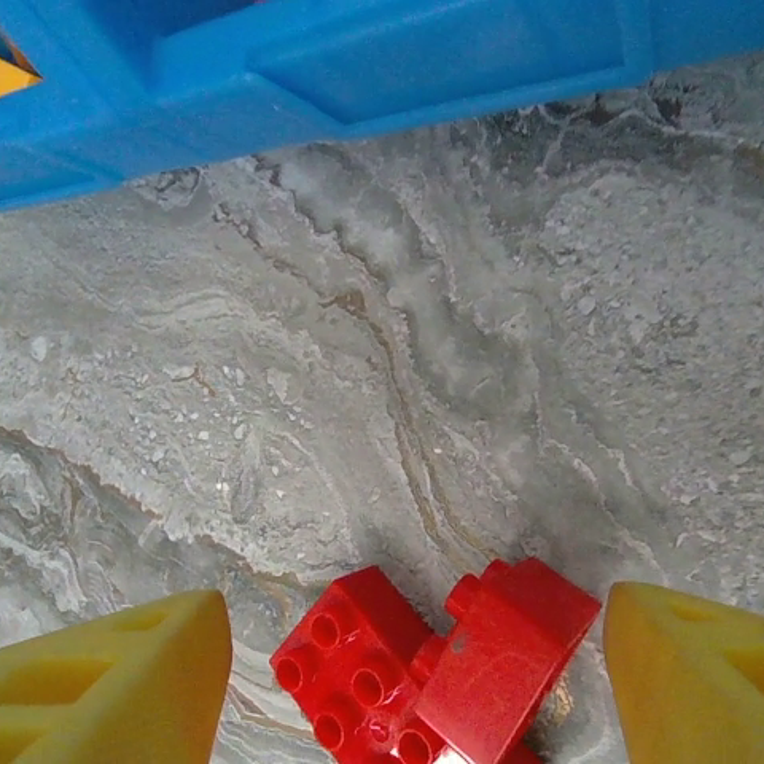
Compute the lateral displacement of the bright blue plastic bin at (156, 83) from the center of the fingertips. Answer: Should be 5.7 centimetres to the left.
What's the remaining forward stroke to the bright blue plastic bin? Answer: I'd say 8.1 centimetres.
